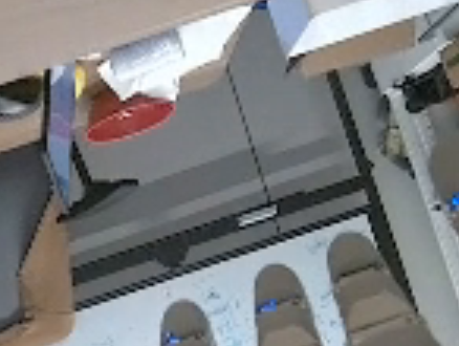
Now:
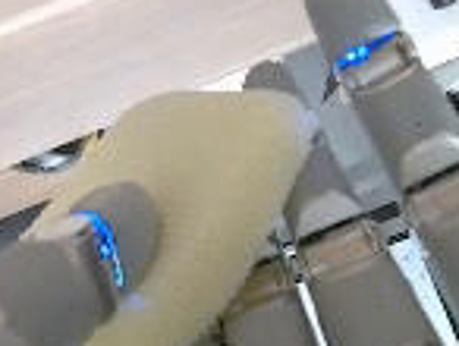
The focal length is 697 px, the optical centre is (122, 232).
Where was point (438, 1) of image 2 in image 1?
out of view
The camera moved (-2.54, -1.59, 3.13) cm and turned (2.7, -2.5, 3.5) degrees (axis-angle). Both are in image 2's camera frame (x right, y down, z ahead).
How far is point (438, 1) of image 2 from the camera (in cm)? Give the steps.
In image 1: out of view, so can't triangulate
Depth ≈ 40.0 cm
